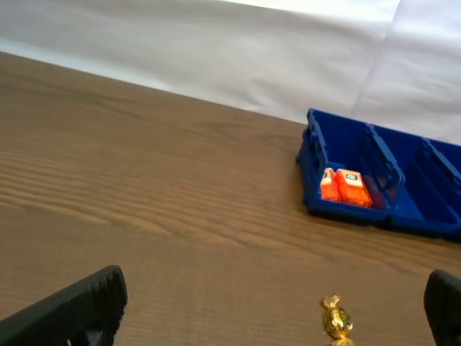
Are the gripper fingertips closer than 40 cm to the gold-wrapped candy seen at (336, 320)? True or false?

True

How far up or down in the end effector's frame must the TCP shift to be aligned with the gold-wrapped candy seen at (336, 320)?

The up/down move of the end effector in its own frame that lines it up with the gold-wrapped candy seen at (336, 320) is 15.9 cm down.

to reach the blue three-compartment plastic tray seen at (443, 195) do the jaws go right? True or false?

True

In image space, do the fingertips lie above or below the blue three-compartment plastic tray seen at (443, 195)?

In the photo, the fingertips are below the blue three-compartment plastic tray seen at (443, 195).

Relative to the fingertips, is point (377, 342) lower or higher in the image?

Point (377, 342) is lower in the image.

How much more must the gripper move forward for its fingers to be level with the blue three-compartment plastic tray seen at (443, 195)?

Around 30.9 cm forward.

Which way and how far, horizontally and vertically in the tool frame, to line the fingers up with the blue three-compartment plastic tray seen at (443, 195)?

The gripper should go 21.8 cm right and 14.2 cm down.

